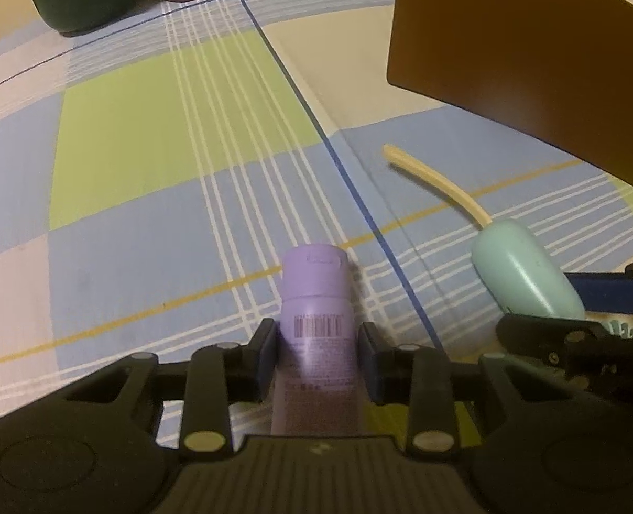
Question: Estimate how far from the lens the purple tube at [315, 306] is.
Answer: roughly 141 millimetres

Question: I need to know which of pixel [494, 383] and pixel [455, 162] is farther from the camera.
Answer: pixel [455, 162]

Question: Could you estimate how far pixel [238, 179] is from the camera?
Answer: roughly 211 millimetres

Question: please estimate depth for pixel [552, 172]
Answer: roughly 213 millimetres

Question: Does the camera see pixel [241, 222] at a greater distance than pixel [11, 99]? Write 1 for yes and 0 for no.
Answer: 0

